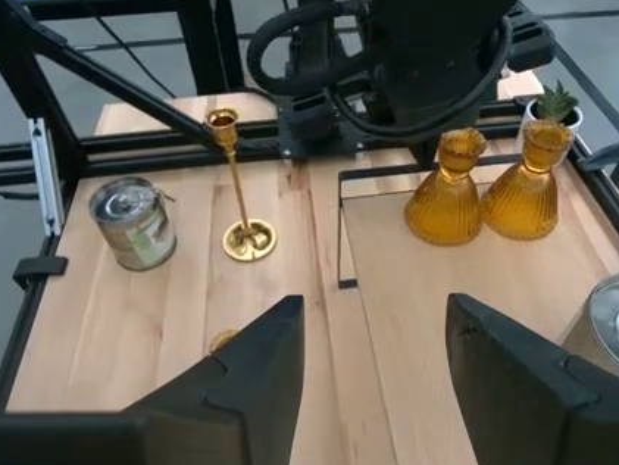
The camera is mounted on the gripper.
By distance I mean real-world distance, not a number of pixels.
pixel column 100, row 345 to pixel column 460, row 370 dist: 52.3 cm
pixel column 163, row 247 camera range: 59.7 cm
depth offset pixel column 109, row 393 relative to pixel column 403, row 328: 13.7 cm
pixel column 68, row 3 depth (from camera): 101.1 cm
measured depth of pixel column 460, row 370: 9.4 cm
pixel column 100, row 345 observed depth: 53.7 cm
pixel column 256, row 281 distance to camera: 58.1 cm
